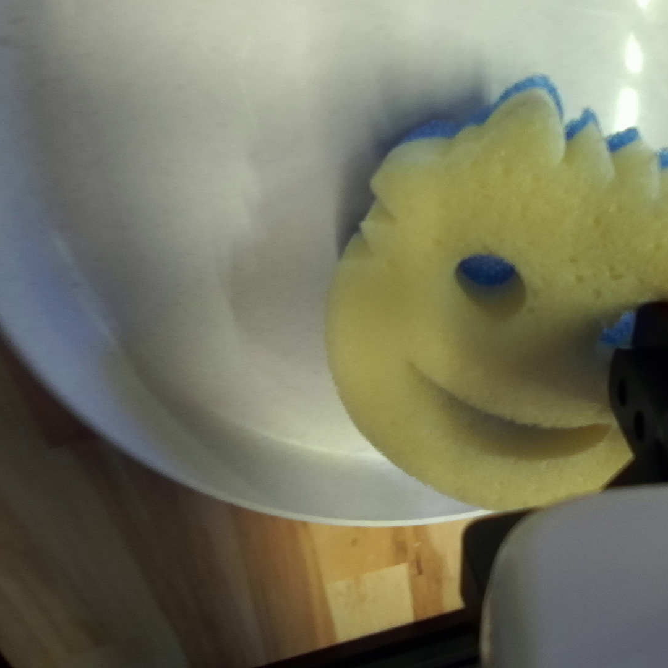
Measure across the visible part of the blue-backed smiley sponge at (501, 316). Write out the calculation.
Physical span ≈ 10.1 cm
Edges: (396, 464), (635, 130)
Span in pixels = sqrt((635 - 396)^2 + (464 - 130)^2) = 411 px
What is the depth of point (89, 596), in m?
0.239
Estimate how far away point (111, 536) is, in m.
0.226
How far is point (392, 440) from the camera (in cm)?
17.5
